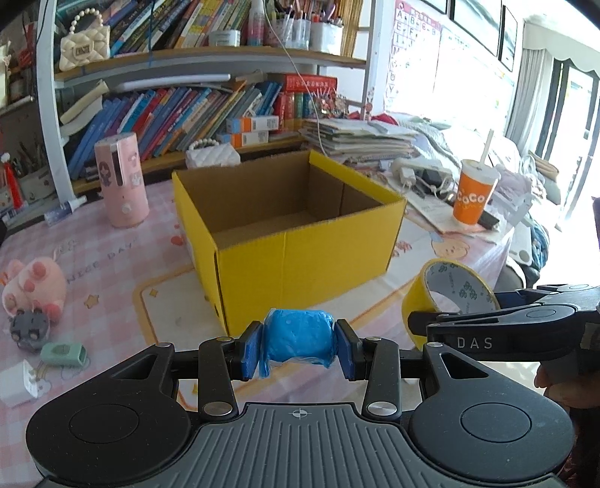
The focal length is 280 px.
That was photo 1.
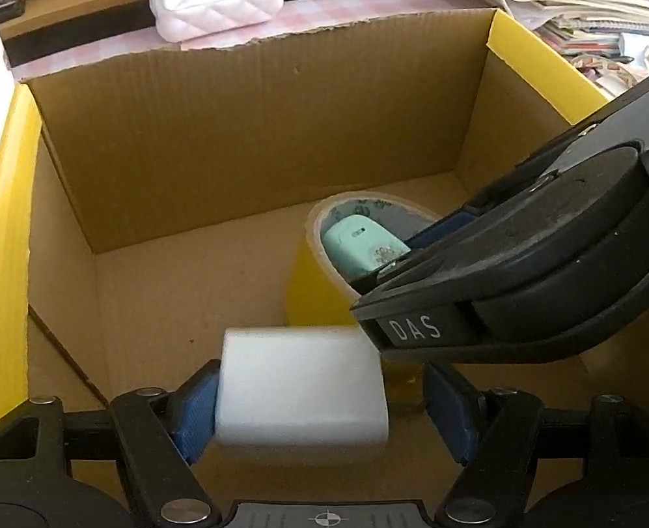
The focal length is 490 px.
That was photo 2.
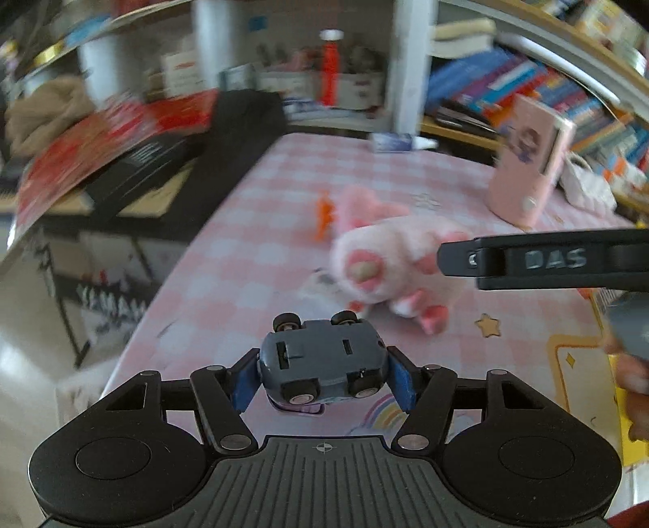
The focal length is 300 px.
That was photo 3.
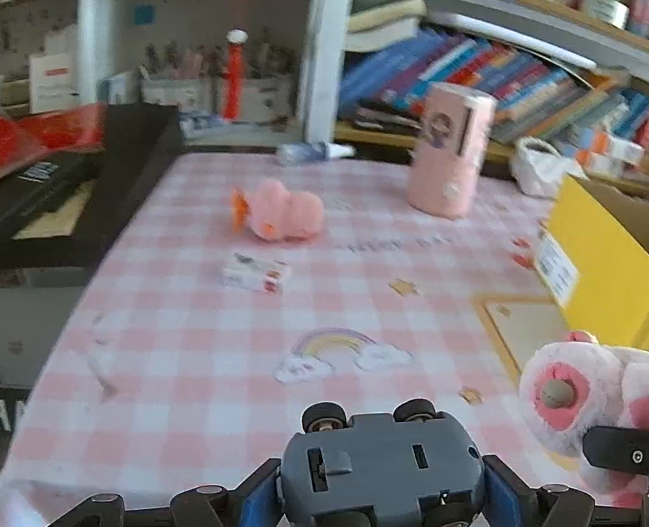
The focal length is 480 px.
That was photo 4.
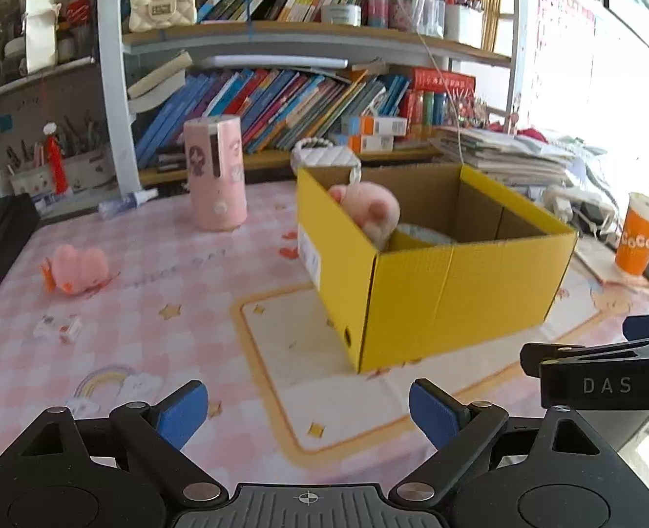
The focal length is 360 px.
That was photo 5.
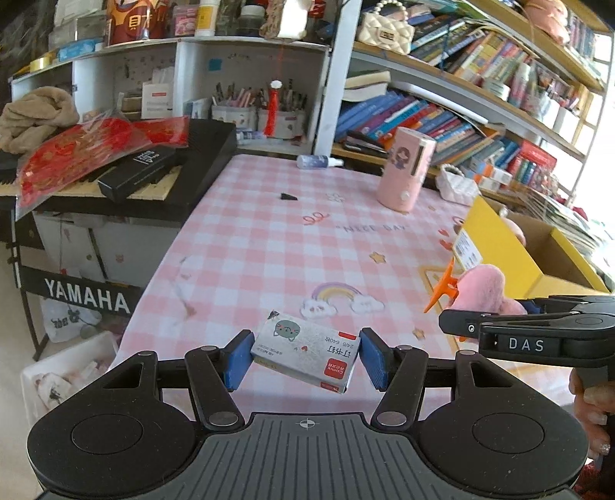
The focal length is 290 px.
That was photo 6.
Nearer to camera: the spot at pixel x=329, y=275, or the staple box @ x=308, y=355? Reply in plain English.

The staple box @ x=308, y=355.

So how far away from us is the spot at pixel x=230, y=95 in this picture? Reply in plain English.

I'd estimate 746 mm.

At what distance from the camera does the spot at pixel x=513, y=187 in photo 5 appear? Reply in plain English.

Maybe 710 mm.

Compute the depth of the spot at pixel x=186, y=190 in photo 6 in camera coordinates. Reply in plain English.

Its depth is about 459 mm.

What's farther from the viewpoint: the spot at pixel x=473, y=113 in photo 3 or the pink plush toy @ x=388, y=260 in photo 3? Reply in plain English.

The spot at pixel x=473, y=113 in photo 3 sits farther back.

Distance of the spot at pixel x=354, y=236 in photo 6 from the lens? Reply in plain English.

Depth: 458 mm.

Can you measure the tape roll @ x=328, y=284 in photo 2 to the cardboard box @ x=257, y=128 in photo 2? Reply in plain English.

~96 mm

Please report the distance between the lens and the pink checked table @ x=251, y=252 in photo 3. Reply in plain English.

Around 288 mm.

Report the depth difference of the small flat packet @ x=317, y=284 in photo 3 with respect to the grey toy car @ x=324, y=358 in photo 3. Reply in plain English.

It's 124 mm farther away.

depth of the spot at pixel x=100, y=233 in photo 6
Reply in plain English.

Around 886 mm.

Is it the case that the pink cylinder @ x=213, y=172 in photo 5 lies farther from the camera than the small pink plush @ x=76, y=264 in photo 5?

Yes.

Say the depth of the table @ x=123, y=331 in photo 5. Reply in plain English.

The depth is 334 mm.

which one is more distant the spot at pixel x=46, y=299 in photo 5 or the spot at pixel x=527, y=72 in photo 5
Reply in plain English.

the spot at pixel x=527, y=72 in photo 5

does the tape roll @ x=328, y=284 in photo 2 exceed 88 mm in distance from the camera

Yes.

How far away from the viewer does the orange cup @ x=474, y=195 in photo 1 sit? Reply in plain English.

473 mm.

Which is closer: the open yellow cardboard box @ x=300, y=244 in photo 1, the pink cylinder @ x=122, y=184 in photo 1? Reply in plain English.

The open yellow cardboard box, by the look of it.

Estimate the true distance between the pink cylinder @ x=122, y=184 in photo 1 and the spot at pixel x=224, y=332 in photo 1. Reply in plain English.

Roughly 319 mm in a straight line.

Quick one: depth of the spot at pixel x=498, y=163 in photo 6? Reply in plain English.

Maybe 755 mm.

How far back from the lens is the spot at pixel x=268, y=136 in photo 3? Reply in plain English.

Around 454 mm.

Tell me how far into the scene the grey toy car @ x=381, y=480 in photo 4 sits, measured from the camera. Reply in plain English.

Estimated at 110 mm.

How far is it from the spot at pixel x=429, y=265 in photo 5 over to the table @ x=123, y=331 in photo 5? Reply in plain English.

Looks like 302 mm.

